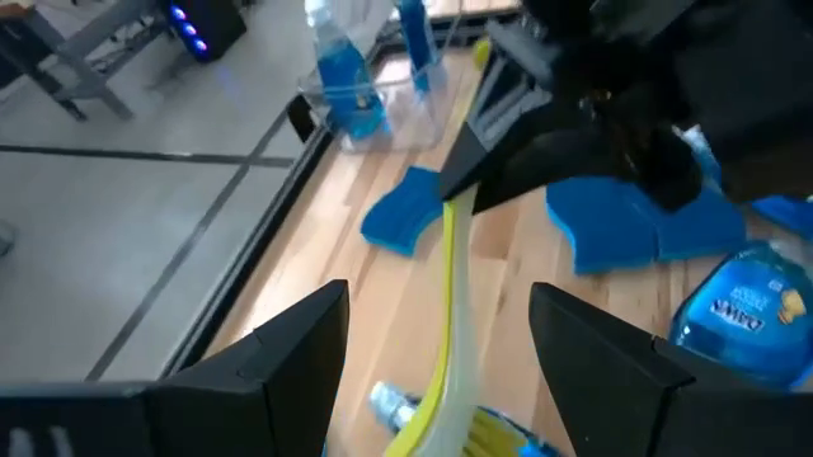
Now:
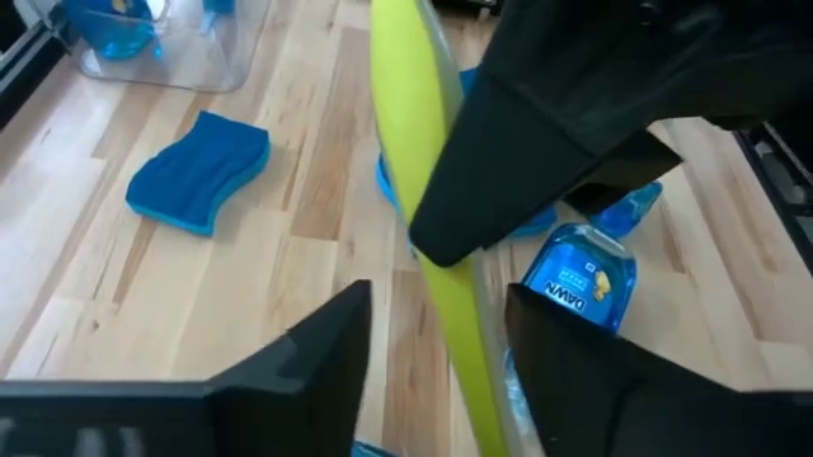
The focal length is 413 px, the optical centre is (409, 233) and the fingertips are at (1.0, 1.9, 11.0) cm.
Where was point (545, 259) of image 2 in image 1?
[715, 275]
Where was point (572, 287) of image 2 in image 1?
[746, 306]
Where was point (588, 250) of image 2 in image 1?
[778, 267]
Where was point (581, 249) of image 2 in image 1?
[767, 265]
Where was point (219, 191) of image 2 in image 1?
[418, 223]
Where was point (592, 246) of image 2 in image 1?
[785, 263]
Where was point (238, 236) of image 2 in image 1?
[430, 256]
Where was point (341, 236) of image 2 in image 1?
[509, 257]
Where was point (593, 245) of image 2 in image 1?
[787, 261]
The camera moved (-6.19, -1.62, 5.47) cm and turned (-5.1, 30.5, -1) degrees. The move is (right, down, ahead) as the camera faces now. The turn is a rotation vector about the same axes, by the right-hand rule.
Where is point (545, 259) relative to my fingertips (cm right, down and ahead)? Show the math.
Same point in image 1: (715, 275)
Lens distortion: small
Without the rotation = (715, 275) rotated by (5.1, -30.5, 1) degrees = (452, 235)
Shift in x = 452 - 545 = -93 px
Pixels from centre = 452 - 409 = 43 px
Depth = (focal length * move right - pixels from centre * move ahead) / shift = (413 * (-6.19) - 43 * 5.47) / (-93) = (-2556.47 - 235.21) / (-93) = -2791.68 / (-93) = 30.0 cm
Right of the camera = (x - centre x) * depth / focal length = (545 - 409) * 30.0 / 413 = 9.9 cm
Down from the camera = (y - centre y) * depth / focal length = (259 - 233) * 30.0 / 413 = 1.9 cm
From the fingertips = (right, down, depth) - fingertips = (9.9, 1.9, 30.0) - (1.0, 1.9, 11.0) = (8.9, 0.0, 19.0) cm
Between the fingers? no
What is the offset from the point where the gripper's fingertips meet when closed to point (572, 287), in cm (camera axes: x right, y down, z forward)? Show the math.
Same point in image 1: (746, 306)
Lens distortion: small
Without the rotation = (746, 306) rotated by (5.1, -30.5, 1) degrees = (470, 259)
Shift in x = 470 - 572 = -102 px
Pixels from centre = 470 - 409 = 61 px
Depth = (focal length * move right - pixels from centre * move ahead) / shift = (413 * (-6.19) - 61 * 5.47) / (-102) = (-2556.47 - 333.67) / (-102) = -2890.14 / (-102) = 28.3 cm
Right of the camera = (x - centre x) * depth / focal length = (572 - 409) * 28.3 / 413 = 11.2 cm
Down from the camera = (y - centre y) * depth / focal length = (287 - 233) * 28.3 / 413 = 3.7 cm
From the fingertips = (right, down, depth) - fingertips = (11.2, 3.7, 28.3) - (1.0, 1.9, 11.0) = (10.2, 1.8, 17.3) cm
Between the fingers? no
